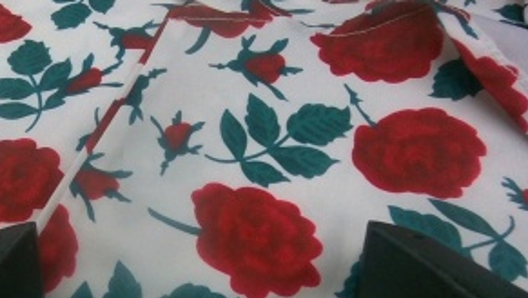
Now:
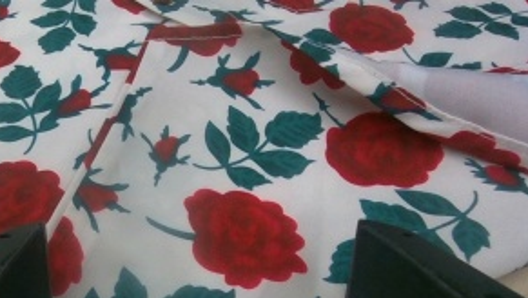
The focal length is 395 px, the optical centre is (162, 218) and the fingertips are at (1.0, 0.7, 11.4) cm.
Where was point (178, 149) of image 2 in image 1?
[190, 137]
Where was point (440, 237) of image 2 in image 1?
[473, 256]
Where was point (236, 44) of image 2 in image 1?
[263, 26]
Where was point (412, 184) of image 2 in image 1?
[446, 196]
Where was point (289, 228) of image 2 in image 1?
[306, 230]
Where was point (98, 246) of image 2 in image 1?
[94, 236]
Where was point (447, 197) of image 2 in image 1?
[483, 216]
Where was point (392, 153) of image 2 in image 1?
[425, 161]
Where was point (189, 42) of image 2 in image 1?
[211, 23]
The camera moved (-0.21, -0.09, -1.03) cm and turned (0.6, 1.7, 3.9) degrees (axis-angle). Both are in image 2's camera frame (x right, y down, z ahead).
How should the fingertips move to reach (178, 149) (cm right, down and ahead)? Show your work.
Match in image 1: (190, 137)
Lens distortion: small
Corrected for the turn = (190, 137) rotated by (-0.6, -1.7, -3.9) degrees = (173, 140)
Parallax in y = 140 - 149 = -9 px, too small to triangulate
Depth ≈ 13.7 cm
Right of the camera = (x - centre x) * depth / focal length = (178 - 162) * 13.7 / 395 = 0.6 cm
Down from the camera = (y - centre y) * depth / focal length = (149 - 218) * 13.7 / 395 = -2.4 cm
From the fingertips = (right, down, depth) - fingertips = (0.6, -2.4, 13.7) - (1.0, 0.7, 11.4) = (-0.4, -3.1, 2.3) cm
Between the fingers? no
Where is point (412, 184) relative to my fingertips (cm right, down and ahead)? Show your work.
Match in image 1: (446, 196)
Lens distortion: small
Corrected for the turn = (446, 196) rotated by (-0.6, -1.7, -3.9) degrees = (426, 182)
Parallax in x = 426 - 412 = 14 px
Pixels from centre = 426 - 162 = 264 px
Depth = (focal length * move right - pixels from centre * move ahead) / parallax = (395 * (-0.21) - 264 * (-1.03)) / 14 = (-82.95 - (-271.92)) / 14 = 188.97 / 14 = 13.5 cm
Right of the camera ≈ 8.7 cm
Down from the camera ≈ -1.2 cm
From the fingertips = (right, down, depth) - fingertips = (8.7, -1.2, 13.5) - (1.0, 0.7, 11.4) = (7.7, -1.9, 2.1) cm
Between the fingers? no
